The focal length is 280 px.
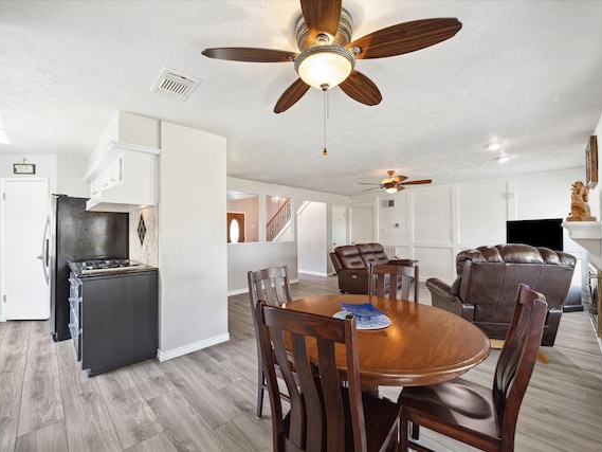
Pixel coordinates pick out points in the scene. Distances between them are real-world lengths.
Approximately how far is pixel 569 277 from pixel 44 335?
19.6 feet

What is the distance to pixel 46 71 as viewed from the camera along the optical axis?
6.46 feet

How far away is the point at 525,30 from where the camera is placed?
5.49 ft

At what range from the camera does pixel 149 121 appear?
2.82 meters

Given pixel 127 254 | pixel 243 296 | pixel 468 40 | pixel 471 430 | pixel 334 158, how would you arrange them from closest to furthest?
pixel 471 430, pixel 468 40, pixel 127 254, pixel 334 158, pixel 243 296

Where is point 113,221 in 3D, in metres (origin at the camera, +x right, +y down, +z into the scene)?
(-2.51, -0.06, 3.64)

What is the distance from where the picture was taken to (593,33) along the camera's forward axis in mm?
1726

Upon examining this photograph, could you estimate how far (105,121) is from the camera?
2860mm

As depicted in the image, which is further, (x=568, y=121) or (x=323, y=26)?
(x=568, y=121)

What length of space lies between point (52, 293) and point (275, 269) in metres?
2.93

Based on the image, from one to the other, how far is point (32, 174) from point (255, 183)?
12.6 feet

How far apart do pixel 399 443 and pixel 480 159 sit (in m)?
4.69

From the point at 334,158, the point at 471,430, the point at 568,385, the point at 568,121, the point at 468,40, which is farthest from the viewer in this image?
the point at 334,158

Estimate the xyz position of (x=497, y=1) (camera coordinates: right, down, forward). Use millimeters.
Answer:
(1011, -1157, 1461)

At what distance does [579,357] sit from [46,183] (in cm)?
711

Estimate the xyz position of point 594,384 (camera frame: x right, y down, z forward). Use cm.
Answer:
(247, 134, 242)

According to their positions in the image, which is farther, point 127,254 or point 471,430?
point 127,254

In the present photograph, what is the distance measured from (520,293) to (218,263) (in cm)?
280

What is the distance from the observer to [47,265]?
3525 millimetres

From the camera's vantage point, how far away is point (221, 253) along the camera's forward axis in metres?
3.32

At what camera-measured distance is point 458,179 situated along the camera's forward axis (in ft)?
21.2

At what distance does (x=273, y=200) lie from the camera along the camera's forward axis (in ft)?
31.4

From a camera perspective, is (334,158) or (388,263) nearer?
(334,158)
